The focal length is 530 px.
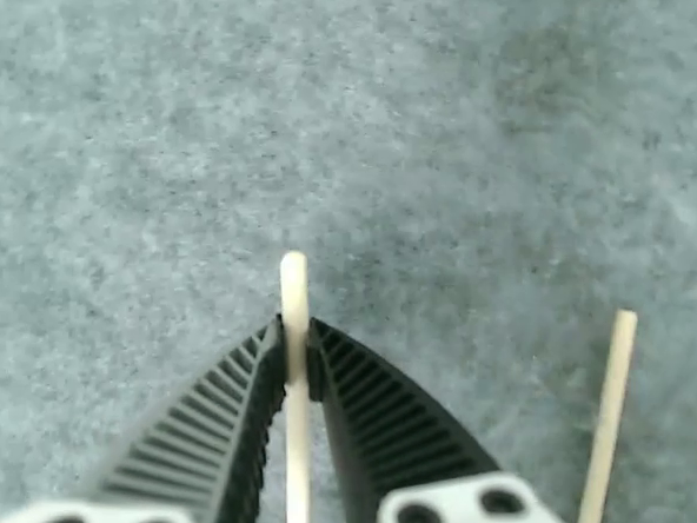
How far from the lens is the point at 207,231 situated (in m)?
0.165

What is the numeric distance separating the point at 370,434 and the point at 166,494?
0.033 meters

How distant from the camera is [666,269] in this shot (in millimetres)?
169

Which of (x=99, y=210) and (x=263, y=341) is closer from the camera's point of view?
(x=263, y=341)

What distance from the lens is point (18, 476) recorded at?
0.168 metres

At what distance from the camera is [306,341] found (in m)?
0.129

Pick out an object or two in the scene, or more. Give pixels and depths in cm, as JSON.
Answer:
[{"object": "round wooden chopstick", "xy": [293, 284], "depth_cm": 12.8}]

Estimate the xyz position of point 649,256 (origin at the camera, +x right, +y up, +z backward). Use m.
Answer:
(0.093, 0.002, -0.169)

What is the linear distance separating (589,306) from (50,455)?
0.176 metres

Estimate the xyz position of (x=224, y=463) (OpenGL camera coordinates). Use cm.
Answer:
(-1.9, -3.2, -8.4)

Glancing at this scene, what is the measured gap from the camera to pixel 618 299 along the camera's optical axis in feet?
0.556

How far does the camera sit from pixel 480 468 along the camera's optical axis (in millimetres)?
82

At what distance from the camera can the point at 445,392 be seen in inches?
6.73

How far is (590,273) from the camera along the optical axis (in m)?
0.169

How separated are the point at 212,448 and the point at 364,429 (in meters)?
0.025

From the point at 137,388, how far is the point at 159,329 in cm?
2.0

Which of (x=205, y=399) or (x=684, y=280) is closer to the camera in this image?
(x=205, y=399)
